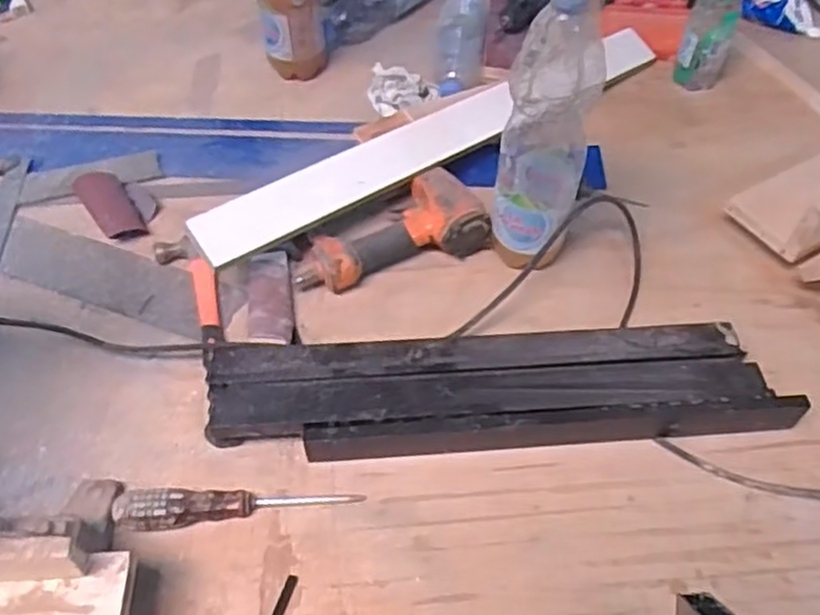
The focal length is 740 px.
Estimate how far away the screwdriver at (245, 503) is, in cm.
66.3
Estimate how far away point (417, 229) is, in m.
0.812
